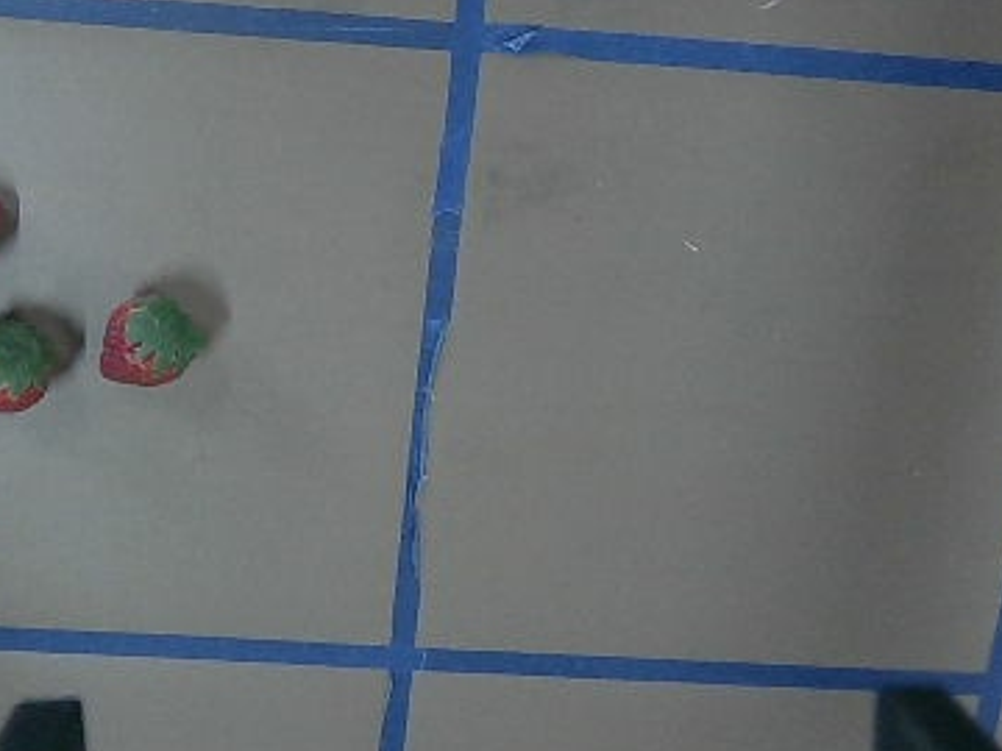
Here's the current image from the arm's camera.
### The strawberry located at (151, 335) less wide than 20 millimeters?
No.

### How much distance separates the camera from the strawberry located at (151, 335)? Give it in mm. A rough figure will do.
Around 429 millimeters.

